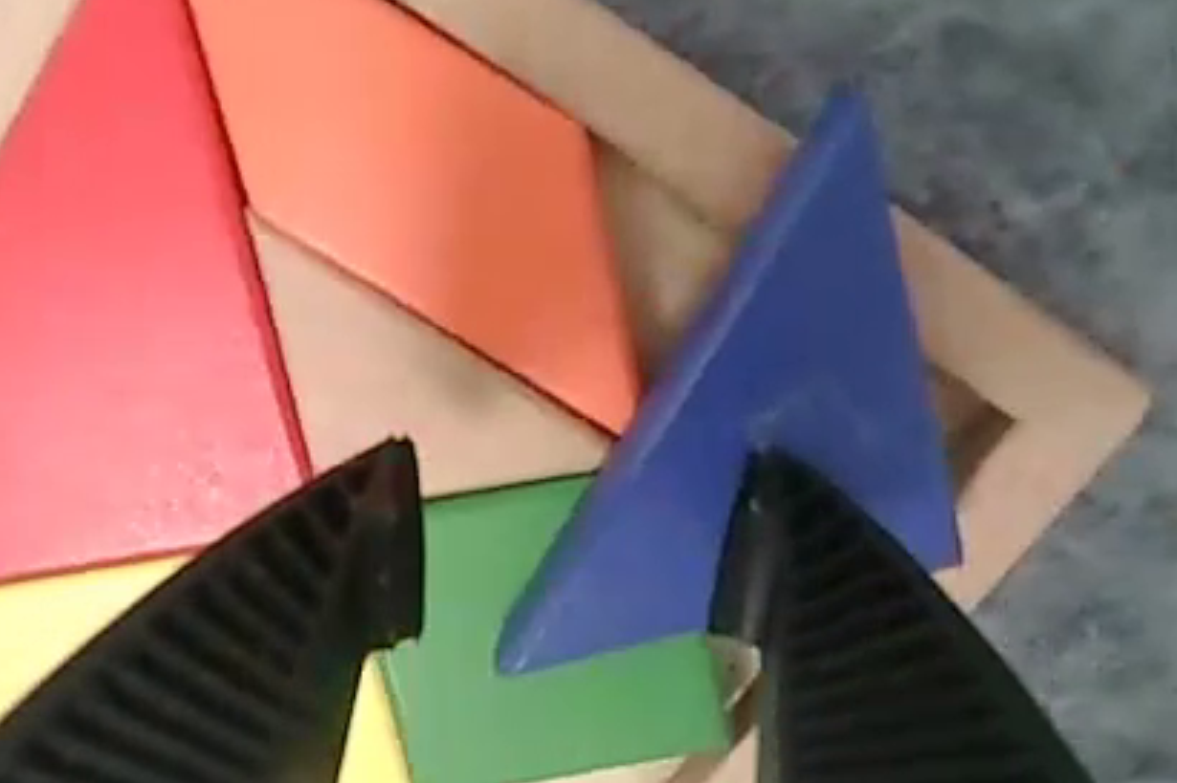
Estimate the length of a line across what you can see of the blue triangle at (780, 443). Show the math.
Physical size: about 3.4 cm
Endpoints: (663, 371), (956, 552)
Size in pixels = sqrt((956 - 663)^2 + (552 - 371)^2) = 344 px
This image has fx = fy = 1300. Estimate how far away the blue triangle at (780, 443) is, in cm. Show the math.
Distance = focal length * physical size / size in pixels = 1300 * 3.4 / 344 = 12.8 cm
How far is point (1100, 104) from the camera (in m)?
0.127
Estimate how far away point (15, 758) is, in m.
0.086
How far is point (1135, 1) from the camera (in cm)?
12.5
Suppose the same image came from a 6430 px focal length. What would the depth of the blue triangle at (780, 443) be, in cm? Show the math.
Distance = focal length * physical size / size in pixels = 6430 * 3.4 / 344 = 63.6 cm
